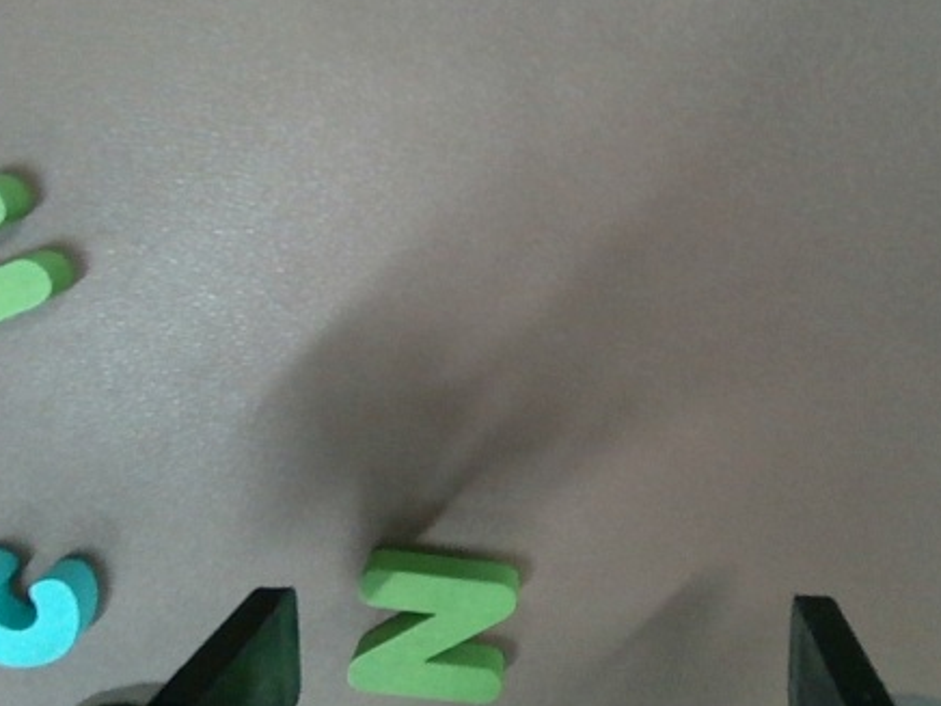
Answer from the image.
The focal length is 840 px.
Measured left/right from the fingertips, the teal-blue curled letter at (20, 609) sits 106 mm left.
